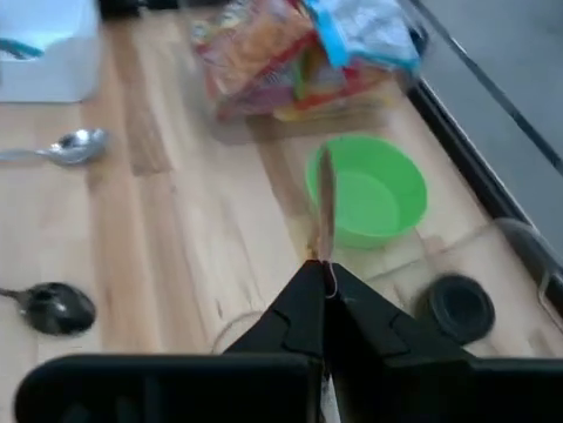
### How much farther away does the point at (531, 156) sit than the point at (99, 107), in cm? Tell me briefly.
Roughly 139.4 centimeters.

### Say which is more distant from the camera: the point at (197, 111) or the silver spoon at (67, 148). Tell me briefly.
Looks like the point at (197, 111).

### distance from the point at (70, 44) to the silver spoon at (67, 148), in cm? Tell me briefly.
Looks like 10.1 centimeters.

